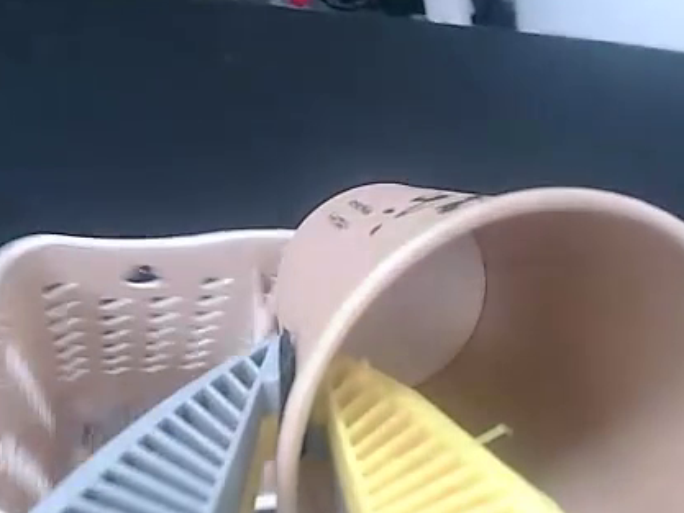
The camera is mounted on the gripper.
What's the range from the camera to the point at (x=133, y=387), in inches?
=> 13 in
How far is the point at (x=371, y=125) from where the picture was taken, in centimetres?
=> 45 cm
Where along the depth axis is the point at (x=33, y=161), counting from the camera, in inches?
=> 15 in
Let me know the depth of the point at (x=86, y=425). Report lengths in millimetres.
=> 339 mm
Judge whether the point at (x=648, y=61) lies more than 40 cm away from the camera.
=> yes
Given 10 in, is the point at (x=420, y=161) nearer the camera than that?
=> no
